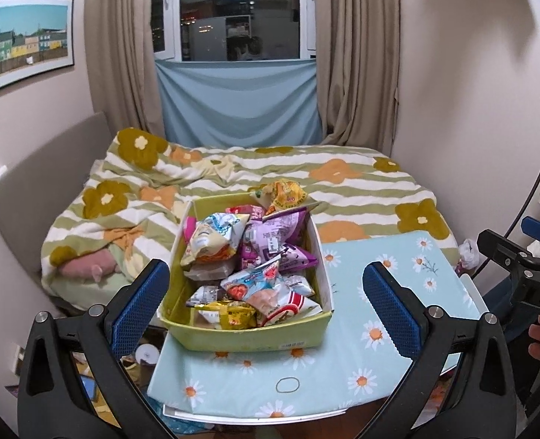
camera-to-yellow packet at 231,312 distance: 30.5 centimeters
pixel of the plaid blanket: plaid blanket not found
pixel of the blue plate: no blue plate in view
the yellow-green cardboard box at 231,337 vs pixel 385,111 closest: the yellow-green cardboard box at 231,337
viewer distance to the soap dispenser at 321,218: not in this picture
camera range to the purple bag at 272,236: 35.8 centimeters
